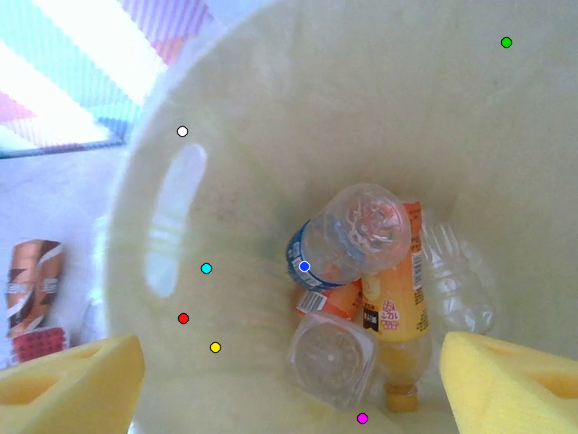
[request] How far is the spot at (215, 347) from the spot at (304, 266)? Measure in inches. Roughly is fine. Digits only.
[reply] 4
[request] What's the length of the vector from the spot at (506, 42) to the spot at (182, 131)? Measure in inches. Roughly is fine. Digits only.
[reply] 7
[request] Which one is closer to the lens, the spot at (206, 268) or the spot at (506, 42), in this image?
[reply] spot at (506, 42)
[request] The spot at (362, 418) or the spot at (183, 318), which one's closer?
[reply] spot at (183, 318)
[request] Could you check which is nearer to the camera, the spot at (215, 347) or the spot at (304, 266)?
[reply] spot at (215, 347)
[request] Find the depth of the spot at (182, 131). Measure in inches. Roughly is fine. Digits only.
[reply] 7
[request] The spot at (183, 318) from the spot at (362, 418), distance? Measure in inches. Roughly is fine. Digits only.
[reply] 7
